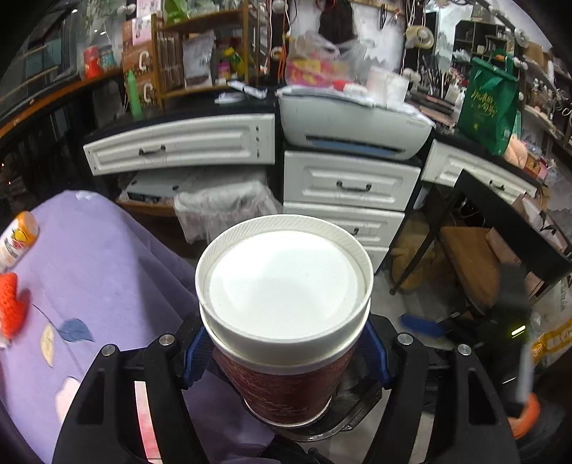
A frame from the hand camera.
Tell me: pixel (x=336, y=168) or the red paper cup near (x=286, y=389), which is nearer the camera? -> the red paper cup near (x=286, y=389)
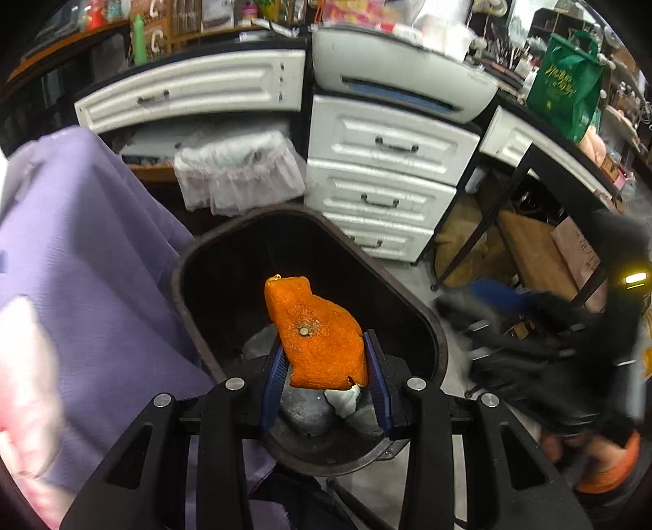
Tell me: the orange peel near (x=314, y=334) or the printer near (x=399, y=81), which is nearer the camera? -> the orange peel
